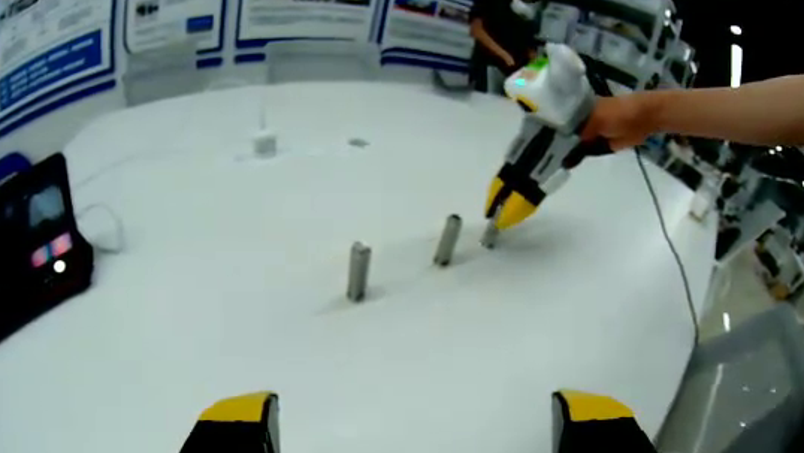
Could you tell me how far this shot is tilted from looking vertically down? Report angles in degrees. Roughly 55°.
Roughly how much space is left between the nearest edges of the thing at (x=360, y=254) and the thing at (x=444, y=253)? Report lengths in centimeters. Roughly 9cm.
